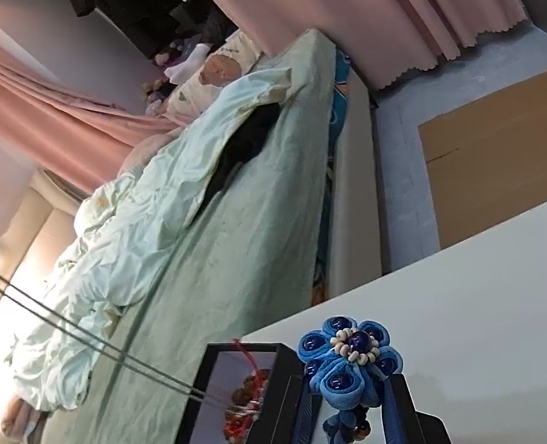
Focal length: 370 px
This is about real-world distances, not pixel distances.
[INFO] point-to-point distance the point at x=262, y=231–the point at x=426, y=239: 516 millimeters
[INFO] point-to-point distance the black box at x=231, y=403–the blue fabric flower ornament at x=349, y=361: 239 millimeters
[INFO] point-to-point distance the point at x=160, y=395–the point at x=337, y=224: 449 millimeters
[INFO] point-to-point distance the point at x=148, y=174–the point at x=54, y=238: 1319 millimeters
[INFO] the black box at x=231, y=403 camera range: 312 millimeters
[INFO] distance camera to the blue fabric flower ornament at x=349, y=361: 115 millimeters
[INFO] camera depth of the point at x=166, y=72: 1893 millimeters
